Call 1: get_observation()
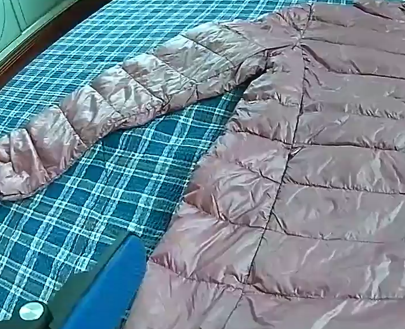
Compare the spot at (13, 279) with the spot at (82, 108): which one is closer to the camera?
the spot at (13, 279)
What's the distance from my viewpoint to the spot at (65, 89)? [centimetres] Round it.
about 58 cm
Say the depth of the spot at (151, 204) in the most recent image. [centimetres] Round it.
about 38 cm
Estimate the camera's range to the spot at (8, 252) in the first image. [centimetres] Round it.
about 37 cm
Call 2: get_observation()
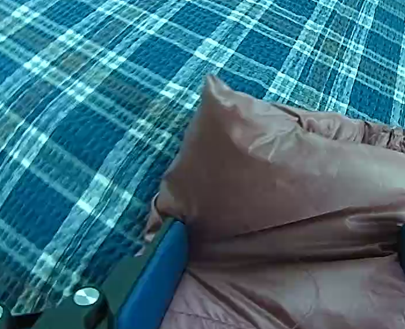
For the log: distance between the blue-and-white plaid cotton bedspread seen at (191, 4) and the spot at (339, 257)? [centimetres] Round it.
about 15 cm
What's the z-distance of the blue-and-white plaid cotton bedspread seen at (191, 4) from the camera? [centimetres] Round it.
about 18 cm
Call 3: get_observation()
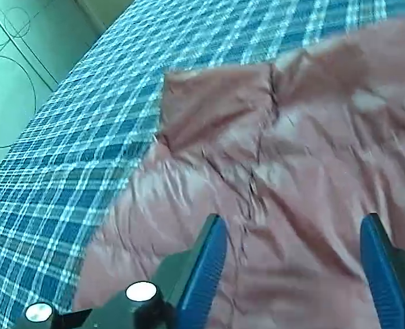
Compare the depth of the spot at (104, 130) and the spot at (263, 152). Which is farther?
the spot at (104, 130)
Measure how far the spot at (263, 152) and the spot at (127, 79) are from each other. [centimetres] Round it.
about 32 cm
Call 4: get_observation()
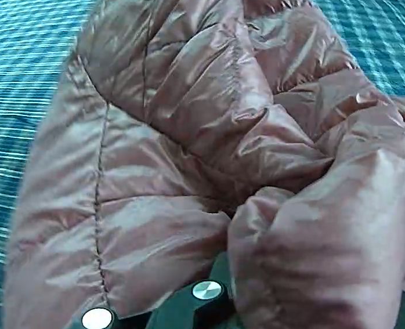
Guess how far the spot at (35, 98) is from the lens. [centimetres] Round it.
about 41 cm
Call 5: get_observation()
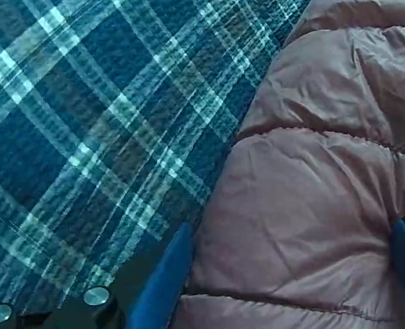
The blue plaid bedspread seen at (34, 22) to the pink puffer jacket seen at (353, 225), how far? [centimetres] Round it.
about 13 cm
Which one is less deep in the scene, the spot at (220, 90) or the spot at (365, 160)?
the spot at (365, 160)
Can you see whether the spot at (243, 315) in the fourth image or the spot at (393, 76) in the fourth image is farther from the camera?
the spot at (393, 76) in the fourth image
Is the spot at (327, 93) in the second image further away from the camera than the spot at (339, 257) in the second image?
yep
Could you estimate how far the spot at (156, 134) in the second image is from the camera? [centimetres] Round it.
about 14 cm
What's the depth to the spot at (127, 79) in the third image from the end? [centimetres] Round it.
about 47 cm
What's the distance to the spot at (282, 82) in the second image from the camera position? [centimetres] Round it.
about 16 cm
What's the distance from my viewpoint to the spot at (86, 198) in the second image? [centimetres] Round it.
about 12 cm
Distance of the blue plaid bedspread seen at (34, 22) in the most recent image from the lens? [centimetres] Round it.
about 11 cm
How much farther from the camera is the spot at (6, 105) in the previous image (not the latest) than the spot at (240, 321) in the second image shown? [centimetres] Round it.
31 cm
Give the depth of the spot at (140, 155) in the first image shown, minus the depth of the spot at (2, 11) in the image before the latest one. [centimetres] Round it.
-24 cm
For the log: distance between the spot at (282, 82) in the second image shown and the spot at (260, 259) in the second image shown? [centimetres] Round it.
about 9 cm
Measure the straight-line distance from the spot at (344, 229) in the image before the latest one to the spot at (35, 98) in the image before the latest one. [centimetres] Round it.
about 43 cm
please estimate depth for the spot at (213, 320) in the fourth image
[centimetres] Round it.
about 8 cm
